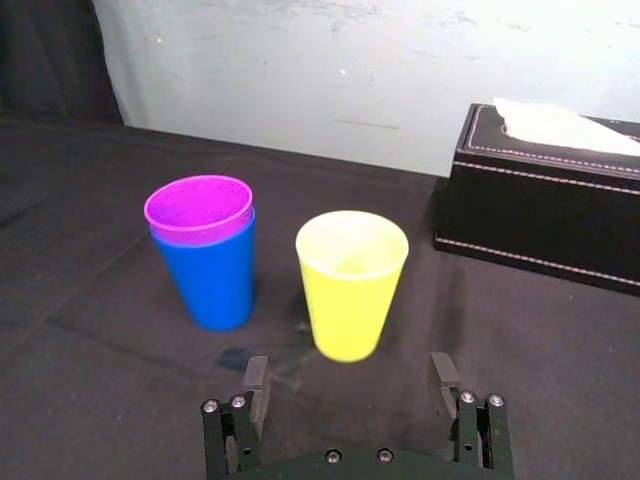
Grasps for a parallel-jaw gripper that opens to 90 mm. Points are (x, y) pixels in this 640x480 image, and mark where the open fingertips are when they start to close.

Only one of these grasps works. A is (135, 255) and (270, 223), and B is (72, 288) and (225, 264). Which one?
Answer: A

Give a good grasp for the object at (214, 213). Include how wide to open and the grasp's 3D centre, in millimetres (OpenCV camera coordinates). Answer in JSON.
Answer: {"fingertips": [[137, 253], [271, 227]], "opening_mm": 85, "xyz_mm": [-75, -4, 254]}

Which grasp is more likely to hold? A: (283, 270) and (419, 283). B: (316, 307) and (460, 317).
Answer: A

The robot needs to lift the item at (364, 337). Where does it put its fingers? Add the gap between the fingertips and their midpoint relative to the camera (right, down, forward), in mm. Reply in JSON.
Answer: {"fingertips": [[281, 275], [418, 284]], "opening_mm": 83, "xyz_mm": [16, 21, 240]}

